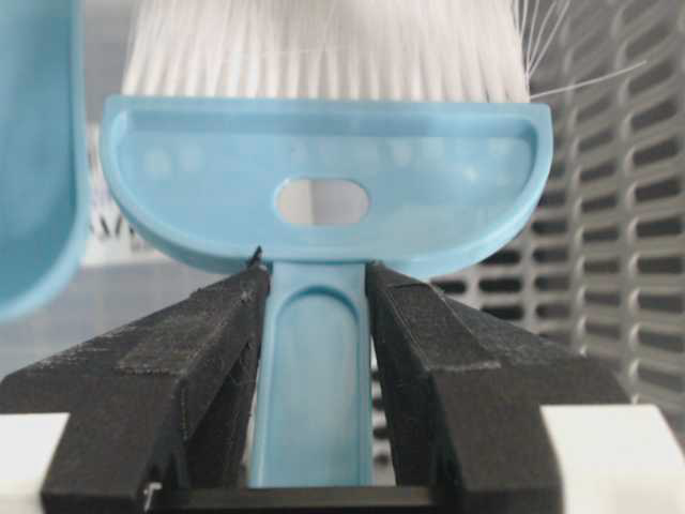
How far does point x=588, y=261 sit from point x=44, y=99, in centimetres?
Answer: 24.1 centimetres
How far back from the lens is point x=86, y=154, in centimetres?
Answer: 25.8 centimetres
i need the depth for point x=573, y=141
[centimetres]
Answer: 31.6 centimetres
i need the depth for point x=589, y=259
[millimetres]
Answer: 309 millimetres
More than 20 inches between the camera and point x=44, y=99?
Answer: nope
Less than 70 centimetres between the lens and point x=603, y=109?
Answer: yep
